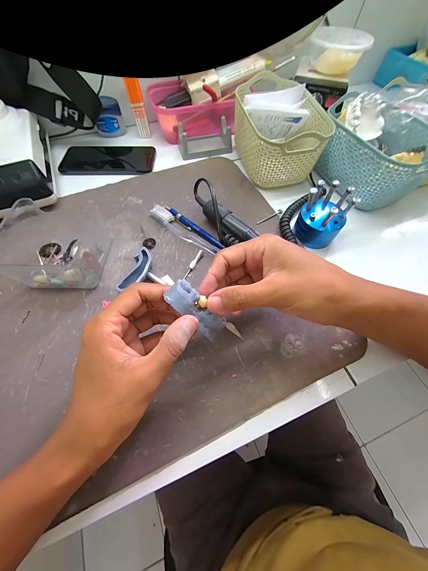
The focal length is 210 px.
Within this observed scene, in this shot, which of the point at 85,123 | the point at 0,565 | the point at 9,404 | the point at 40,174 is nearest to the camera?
the point at 0,565

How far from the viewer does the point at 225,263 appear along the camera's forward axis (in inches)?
7.48

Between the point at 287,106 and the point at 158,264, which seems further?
the point at 287,106

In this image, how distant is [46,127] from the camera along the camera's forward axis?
388 millimetres

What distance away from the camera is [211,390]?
211 mm

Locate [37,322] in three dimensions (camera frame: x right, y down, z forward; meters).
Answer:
(-0.202, 0.042, 0.240)

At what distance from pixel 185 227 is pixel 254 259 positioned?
158mm

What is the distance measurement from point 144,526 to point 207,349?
94.5cm

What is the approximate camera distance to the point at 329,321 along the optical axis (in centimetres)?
19.1

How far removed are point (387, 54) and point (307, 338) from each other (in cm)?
74.4

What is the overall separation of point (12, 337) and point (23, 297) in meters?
0.05

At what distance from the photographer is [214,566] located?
33.1 centimetres

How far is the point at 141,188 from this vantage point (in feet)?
1.15

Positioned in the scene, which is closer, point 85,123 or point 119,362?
point 119,362

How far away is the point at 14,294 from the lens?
0.841 feet

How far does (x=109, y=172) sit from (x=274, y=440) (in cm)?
65.6

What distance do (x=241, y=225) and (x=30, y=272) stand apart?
0.27m

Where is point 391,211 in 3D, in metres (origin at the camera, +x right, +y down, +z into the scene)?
(0.283, -0.119, 0.336)

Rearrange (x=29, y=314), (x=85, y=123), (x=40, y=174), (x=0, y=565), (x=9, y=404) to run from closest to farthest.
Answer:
(x=0, y=565), (x=9, y=404), (x=29, y=314), (x=40, y=174), (x=85, y=123)

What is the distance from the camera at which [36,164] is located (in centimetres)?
28.7

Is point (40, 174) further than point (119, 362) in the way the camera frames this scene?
Yes

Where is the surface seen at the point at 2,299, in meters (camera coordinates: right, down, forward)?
(-0.255, 0.016, 0.253)

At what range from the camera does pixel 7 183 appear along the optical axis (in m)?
0.27
